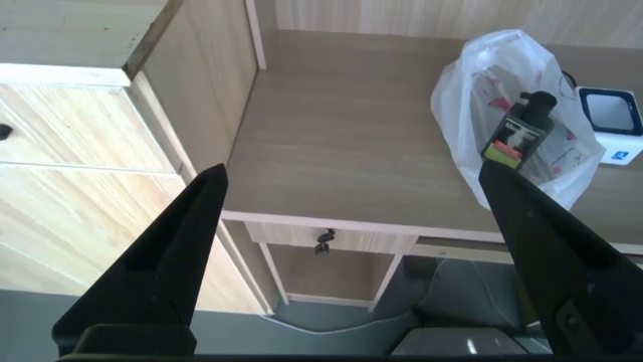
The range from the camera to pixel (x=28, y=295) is 1.12 metres.
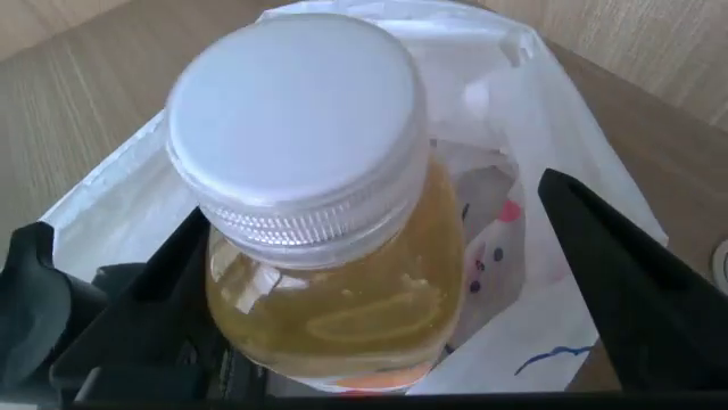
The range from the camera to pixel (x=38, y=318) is 0.09 metres.
